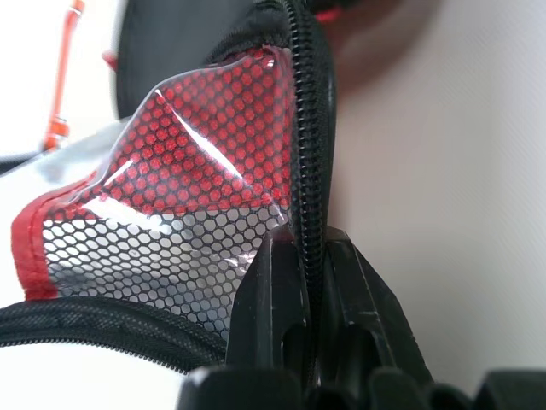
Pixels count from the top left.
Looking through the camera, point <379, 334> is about 61 mm away.
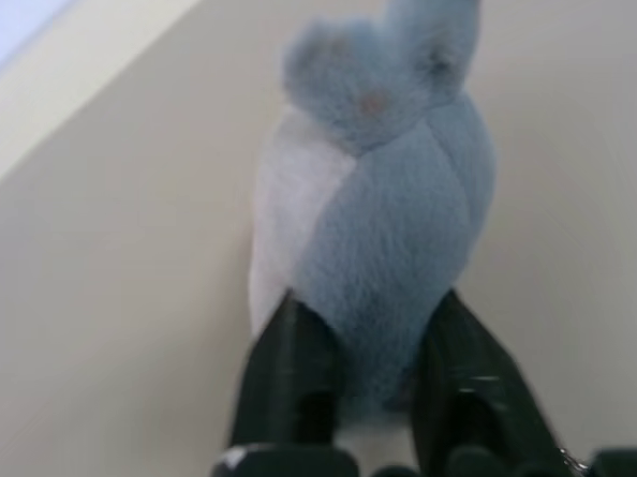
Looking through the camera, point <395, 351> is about 69 mm away.
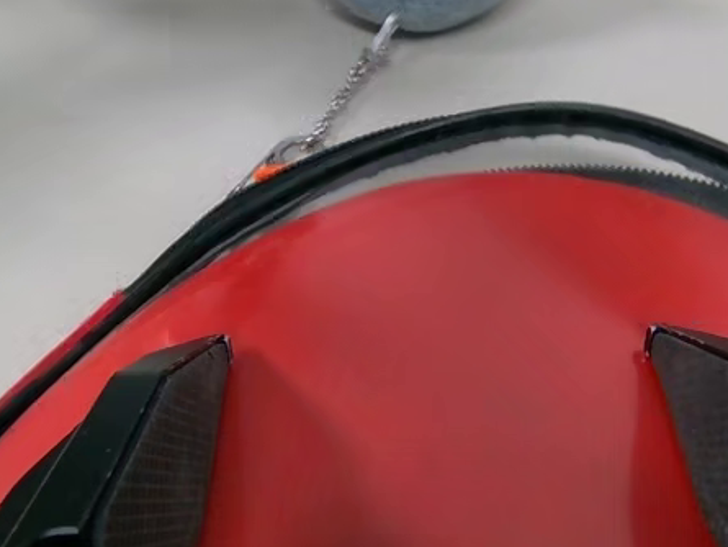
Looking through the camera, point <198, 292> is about 112 mm away.
